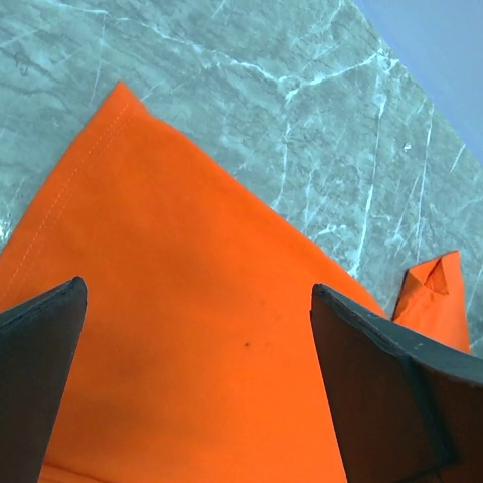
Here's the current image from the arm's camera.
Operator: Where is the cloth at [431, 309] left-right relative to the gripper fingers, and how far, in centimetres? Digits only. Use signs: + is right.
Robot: 27.1
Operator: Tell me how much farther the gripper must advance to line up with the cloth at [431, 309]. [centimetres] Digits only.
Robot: 16.4
